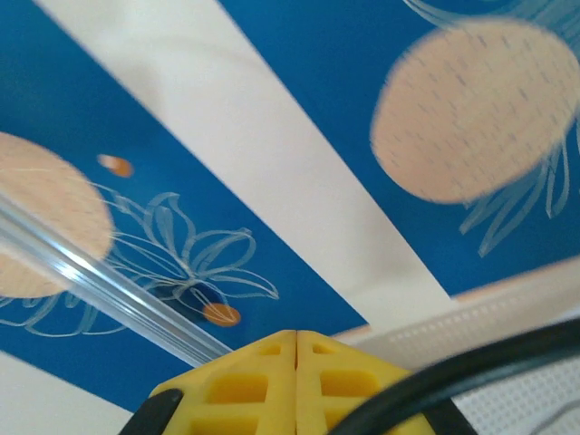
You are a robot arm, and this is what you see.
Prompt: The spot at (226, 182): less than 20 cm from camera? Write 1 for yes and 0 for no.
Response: 0

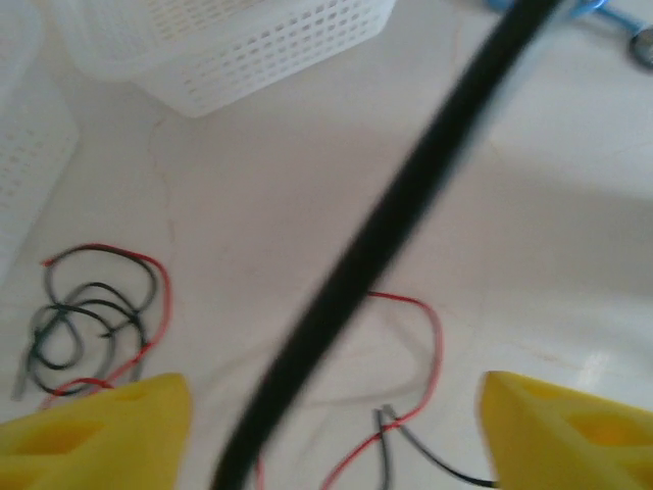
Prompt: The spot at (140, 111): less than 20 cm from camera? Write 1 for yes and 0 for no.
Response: 0

